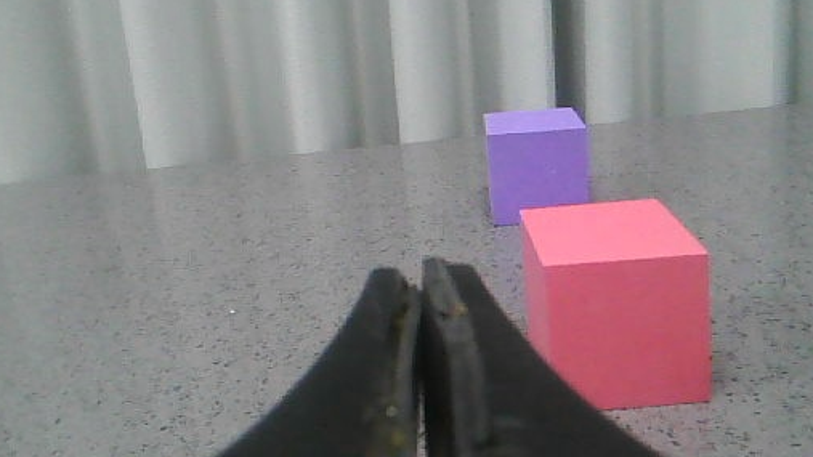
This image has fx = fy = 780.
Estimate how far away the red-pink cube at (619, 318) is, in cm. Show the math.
Real size ~ 8.1 cm
Edge pixels: (612, 203), (625, 406)
Size in the image = sqrt((625 - 612)**2 + (406 - 203)**2) = 203 px
Depth = focal length * real size / size in the image = 780 * 8.1 / 203 = 31.1 cm
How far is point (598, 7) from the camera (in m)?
0.71
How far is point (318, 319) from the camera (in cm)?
39.0
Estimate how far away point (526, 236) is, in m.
0.32
